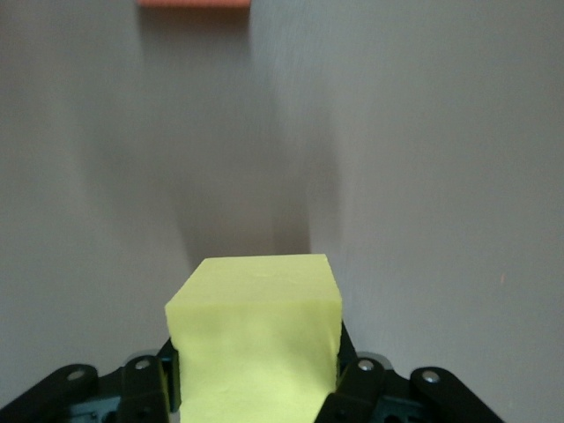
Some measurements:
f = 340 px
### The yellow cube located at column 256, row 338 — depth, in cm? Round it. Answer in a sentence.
The estimated depth of the yellow cube located at column 256, row 338 from the camera is 12 cm.

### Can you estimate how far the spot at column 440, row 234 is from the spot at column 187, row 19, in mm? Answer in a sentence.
The actual distance between the spot at column 187, row 19 and the spot at column 440, row 234 is close to 190 mm.

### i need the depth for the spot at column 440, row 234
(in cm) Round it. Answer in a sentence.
The depth of the spot at column 440, row 234 is 21 cm.

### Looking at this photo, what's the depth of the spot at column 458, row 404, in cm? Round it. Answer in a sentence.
The distance from the camera to the spot at column 458, row 404 is 9 cm.

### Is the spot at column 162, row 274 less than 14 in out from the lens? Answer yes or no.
yes

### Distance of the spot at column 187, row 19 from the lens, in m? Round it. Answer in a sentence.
The spot at column 187, row 19 is at a depth of 0.18 m.

